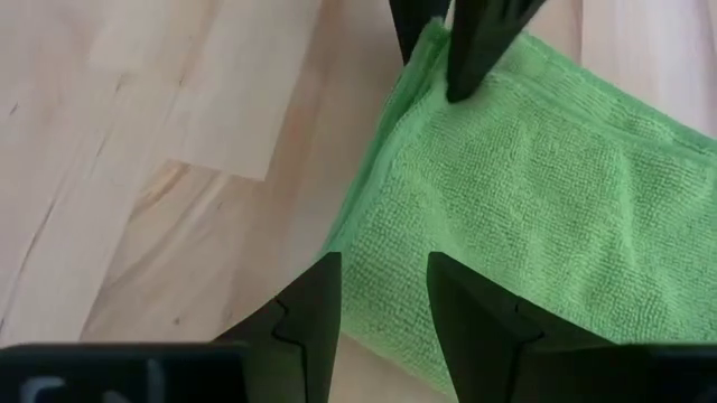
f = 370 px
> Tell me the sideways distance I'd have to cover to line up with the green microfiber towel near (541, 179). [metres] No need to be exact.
0.07 metres to the right
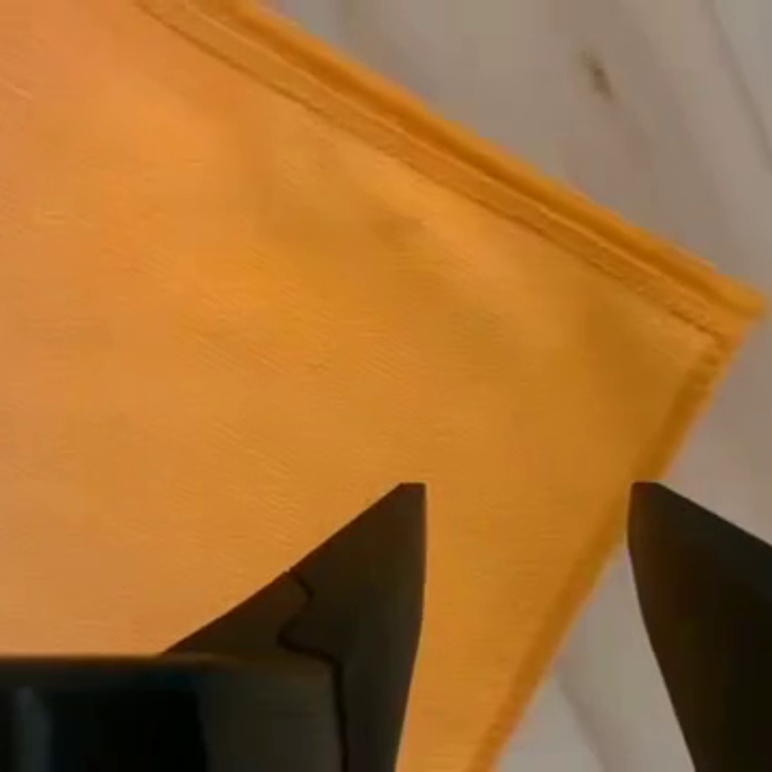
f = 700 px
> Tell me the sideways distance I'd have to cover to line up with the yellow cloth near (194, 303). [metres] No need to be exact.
0.07 metres to the left
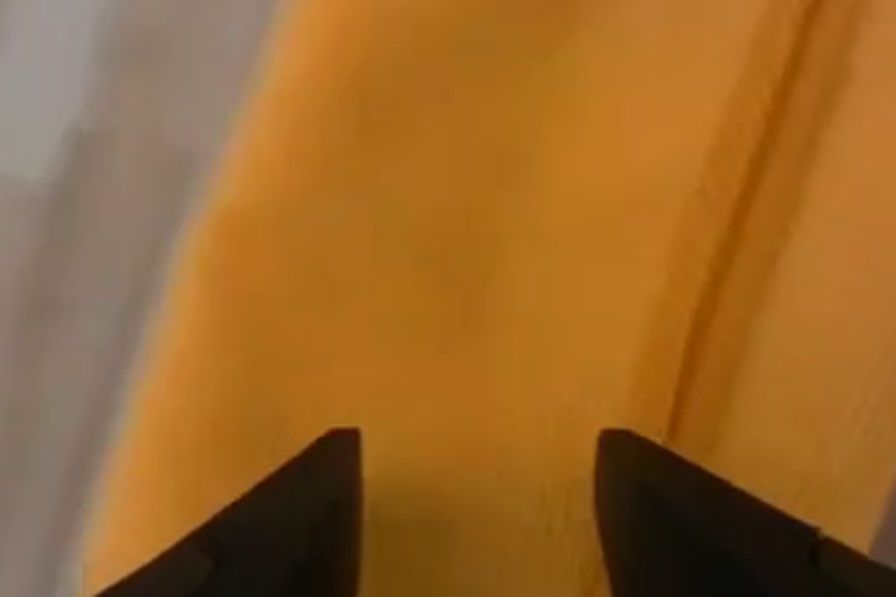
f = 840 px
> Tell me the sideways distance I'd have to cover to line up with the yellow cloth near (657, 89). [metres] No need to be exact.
0.03 metres to the right
